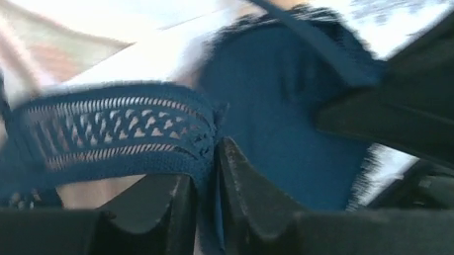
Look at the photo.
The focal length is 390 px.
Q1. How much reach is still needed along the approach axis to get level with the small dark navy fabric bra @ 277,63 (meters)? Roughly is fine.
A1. 0.05 m

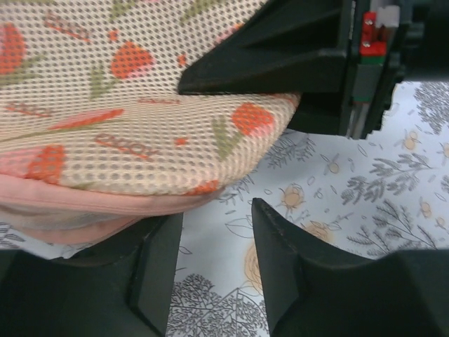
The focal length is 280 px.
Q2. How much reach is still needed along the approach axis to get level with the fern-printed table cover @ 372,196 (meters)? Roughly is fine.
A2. 0.05 m

